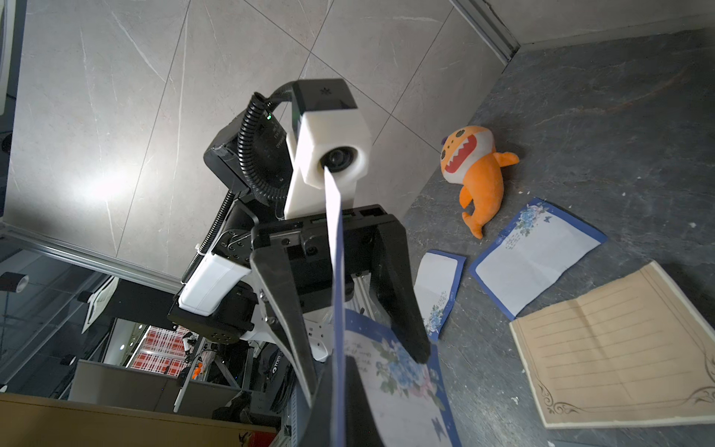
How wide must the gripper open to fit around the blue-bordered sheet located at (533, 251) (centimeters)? 11.6 centimeters
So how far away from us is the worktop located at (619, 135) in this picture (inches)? 14.6 inches
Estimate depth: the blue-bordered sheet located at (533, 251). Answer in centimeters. 40.9 centimeters
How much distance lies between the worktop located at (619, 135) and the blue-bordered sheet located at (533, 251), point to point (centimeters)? 19.4 centimeters
